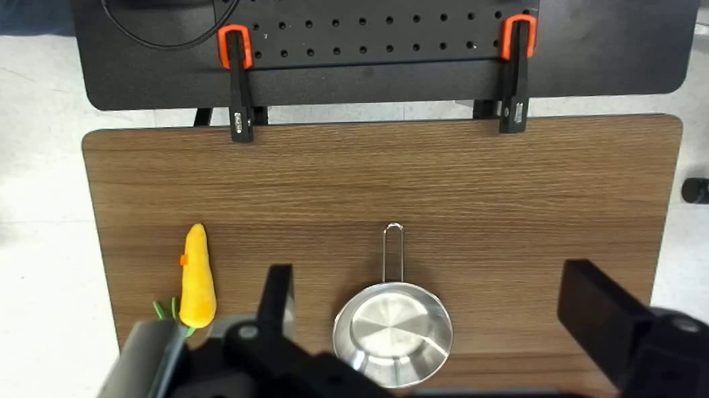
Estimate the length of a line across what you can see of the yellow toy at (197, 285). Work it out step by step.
Physical span ≈ 10.9 cm
Endpoints: (197, 224), (197, 327)
Apparent span = 327 − 224 = 103 px
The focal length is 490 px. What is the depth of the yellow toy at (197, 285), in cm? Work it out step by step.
Distance = focal length × physical span ÷ apparent span = 490 × 10.9 ÷ 103 = 51.9 cm
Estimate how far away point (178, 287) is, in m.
0.57
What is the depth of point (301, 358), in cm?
10.0
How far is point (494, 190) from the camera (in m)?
0.52
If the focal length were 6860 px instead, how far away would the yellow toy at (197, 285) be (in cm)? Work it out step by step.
Distance = focal length × physical span ÷ apparent span = 6860 × 10.9 ÷ 103 = 726.0 cm
